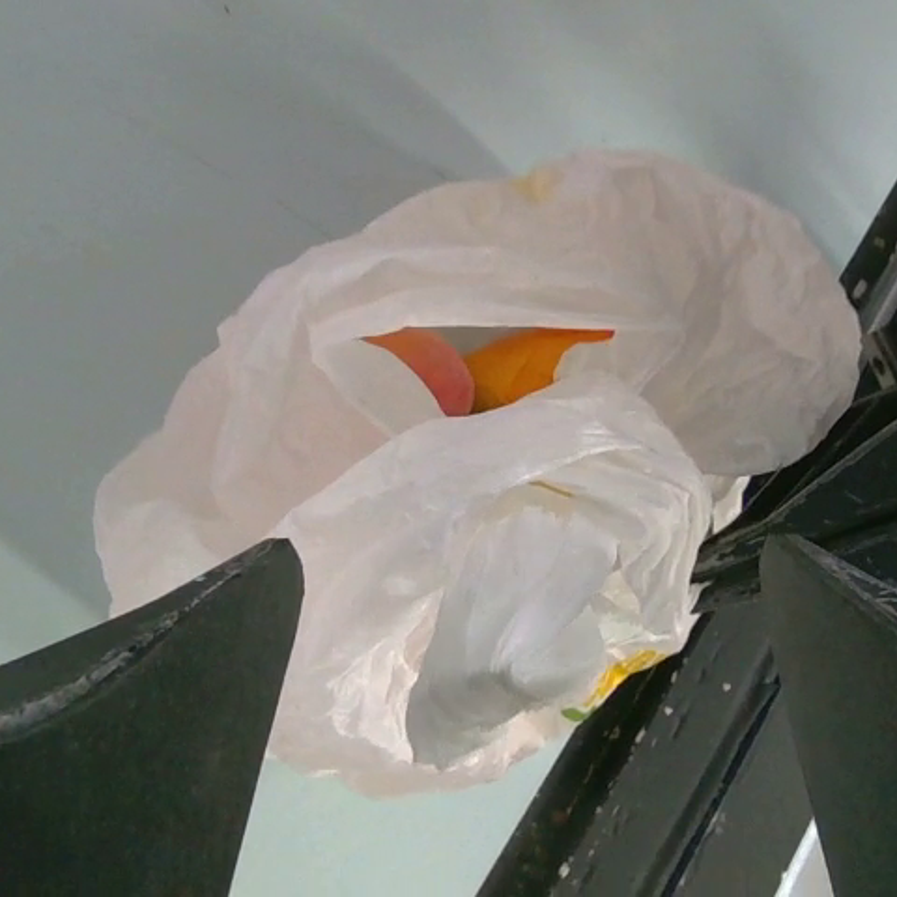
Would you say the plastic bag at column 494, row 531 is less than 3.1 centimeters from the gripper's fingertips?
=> yes
